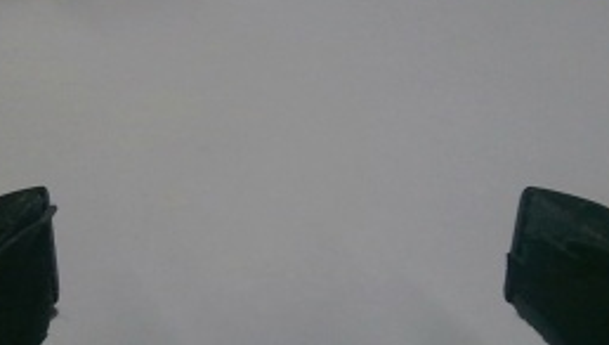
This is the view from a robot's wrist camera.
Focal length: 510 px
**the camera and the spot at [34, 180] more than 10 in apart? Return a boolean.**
false

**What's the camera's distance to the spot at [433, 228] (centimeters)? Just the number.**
20.0

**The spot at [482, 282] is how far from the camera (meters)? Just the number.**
0.180

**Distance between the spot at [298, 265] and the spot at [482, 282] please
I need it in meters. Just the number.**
0.061

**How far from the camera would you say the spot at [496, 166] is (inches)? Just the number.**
9.1

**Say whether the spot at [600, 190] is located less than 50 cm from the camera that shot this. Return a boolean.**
true

